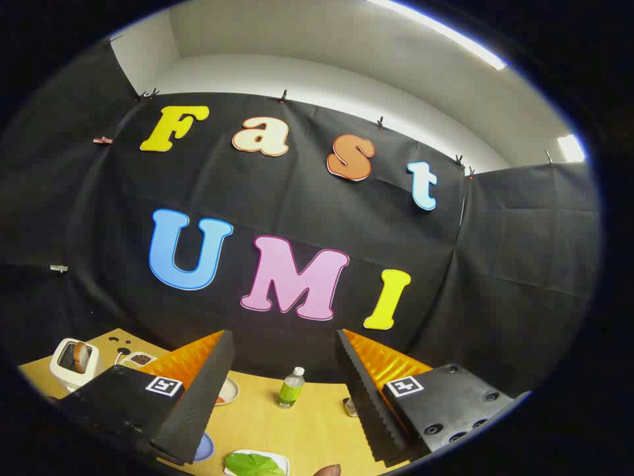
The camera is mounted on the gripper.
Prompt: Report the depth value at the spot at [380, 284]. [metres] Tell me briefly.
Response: Looks like 0.829 m.

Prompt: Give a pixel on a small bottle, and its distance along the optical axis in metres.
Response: [290, 387], 0.467 m

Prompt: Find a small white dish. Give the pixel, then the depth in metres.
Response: [227, 391], 0.491 m

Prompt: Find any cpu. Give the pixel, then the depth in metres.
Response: I don't see the cpu anywhere in the frame.

